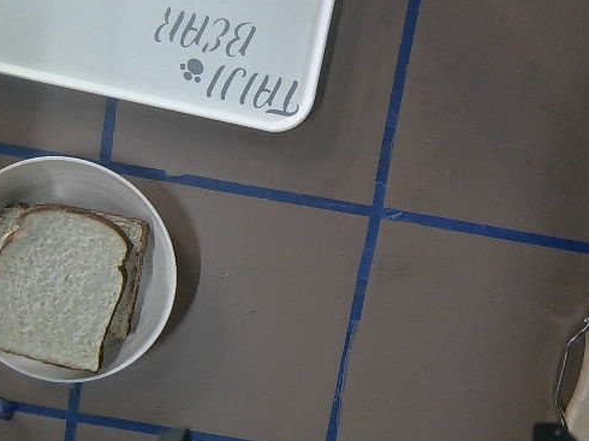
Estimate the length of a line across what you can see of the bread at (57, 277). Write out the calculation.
True span ≈ 13.4 cm
Edge pixels: (32, 357), (80, 209)
Span in the image = √((80 − 32)² + (357 − 209)²) = 156 px
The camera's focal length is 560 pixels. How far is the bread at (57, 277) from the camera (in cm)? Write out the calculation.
Distance = focal length × true span / span in the image = 560 × 13.4 / 156 = 48.1 cm
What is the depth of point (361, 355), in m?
0.518
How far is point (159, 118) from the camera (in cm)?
49.2
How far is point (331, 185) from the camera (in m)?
0.498
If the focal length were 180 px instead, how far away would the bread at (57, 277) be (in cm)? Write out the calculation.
Distance = focal length × true span / span in the image = 180 × 13.4 / 156 = 15.5 cm
